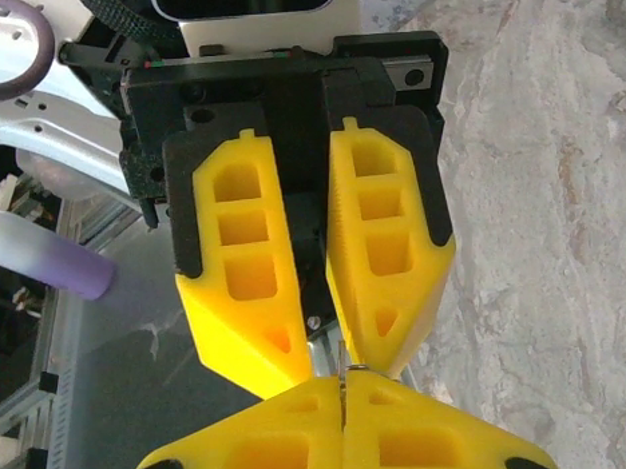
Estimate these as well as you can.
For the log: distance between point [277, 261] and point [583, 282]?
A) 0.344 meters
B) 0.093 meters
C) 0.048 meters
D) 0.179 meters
A
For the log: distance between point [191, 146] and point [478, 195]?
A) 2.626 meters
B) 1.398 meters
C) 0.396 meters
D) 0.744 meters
C
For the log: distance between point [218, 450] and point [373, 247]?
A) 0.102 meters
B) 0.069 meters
B
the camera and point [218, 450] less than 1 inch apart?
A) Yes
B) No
B
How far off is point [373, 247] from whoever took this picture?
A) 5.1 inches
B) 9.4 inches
A
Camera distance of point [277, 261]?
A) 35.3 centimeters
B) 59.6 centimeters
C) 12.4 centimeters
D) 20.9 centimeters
C
